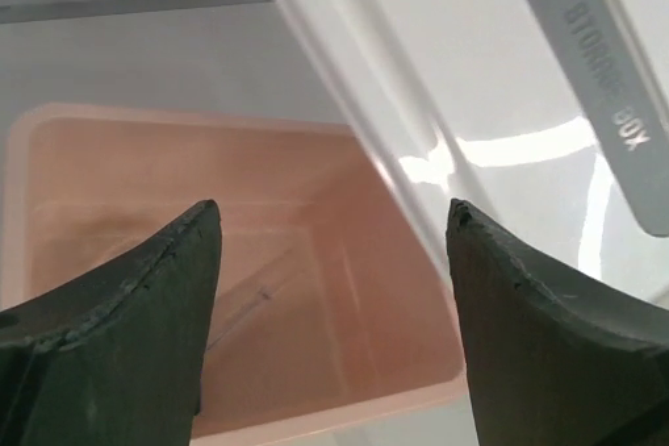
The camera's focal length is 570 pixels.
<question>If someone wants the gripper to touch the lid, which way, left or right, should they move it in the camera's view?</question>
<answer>right</answer>
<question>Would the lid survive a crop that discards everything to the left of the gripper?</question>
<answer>yes</answer>
